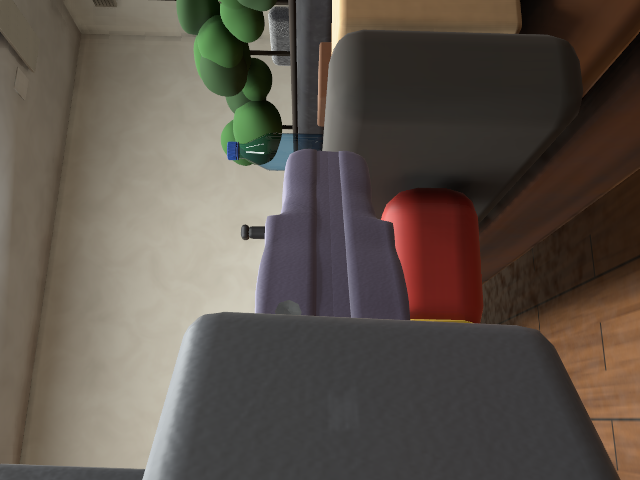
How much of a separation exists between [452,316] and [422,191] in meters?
0.04

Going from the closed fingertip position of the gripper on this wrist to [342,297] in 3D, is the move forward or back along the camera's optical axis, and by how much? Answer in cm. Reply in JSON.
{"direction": "back", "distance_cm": 6.0}

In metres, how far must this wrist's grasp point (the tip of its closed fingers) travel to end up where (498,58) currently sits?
0.06

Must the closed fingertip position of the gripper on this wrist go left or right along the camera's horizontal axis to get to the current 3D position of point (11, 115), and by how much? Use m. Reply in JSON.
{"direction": "left", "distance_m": 2.672}

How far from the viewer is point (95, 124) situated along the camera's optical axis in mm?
6501

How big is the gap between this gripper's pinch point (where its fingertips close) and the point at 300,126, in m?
2.11

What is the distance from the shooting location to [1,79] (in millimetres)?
5076

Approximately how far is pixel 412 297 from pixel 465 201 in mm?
39

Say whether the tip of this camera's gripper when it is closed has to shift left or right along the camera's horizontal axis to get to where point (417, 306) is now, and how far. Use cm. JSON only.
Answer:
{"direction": "right", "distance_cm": 3.0}

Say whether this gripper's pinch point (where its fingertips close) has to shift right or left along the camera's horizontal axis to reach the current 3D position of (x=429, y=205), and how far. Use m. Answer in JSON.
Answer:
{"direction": "right", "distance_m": 0.035}

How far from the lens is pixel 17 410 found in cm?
548.0

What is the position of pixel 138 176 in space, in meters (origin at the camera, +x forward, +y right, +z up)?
(6.348, -1.896, 0.663)

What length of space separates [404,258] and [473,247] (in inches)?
0.94

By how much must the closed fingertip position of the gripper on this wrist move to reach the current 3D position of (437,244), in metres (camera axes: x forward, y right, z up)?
(0.033, 0.037, -0.019)

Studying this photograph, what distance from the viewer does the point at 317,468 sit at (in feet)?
0.12

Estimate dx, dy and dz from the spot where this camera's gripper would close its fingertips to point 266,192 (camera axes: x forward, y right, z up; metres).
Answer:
(6.169, -0.560, 0.478)

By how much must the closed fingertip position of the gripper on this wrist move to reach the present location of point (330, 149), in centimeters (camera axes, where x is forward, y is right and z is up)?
(3.6, 0.2, 1.3)

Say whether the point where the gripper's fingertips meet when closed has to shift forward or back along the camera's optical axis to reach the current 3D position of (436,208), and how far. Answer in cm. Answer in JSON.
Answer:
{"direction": "forward", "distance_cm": 3.6}

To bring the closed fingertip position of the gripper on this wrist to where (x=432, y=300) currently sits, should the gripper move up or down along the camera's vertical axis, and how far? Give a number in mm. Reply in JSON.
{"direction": "down", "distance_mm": 36}

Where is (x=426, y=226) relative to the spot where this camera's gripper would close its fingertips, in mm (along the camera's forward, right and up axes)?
(34, 34, -13)
